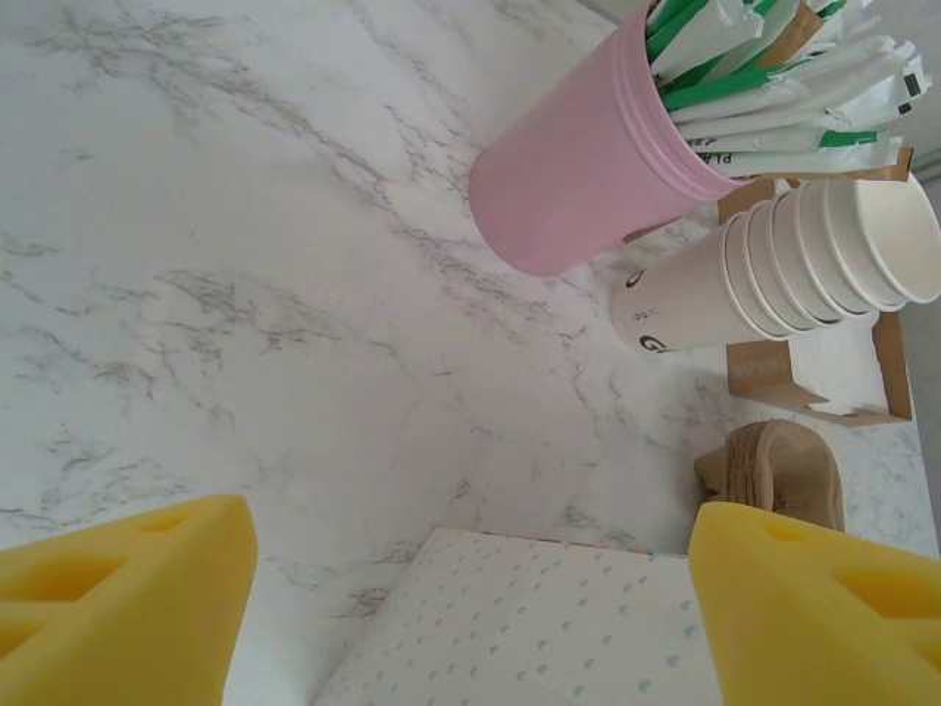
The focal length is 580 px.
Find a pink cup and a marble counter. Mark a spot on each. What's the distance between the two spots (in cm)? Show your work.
Pink cup: at (588, 177), depth ≈ 31.8 cm
Marble counter: at (221, 222), depth ≈ 30.5 cm
Offset in the image plane ≈ 20.1 cm
Depth offset = 31.8 - 30.5 = 1.3 cm
Straight-line distance = √(offset in the image plane² + depth offset²) = √(20.1² + 1.3²) = 20.1 cm
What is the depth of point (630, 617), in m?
0.173
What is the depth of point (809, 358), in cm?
50.3
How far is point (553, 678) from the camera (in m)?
0.175
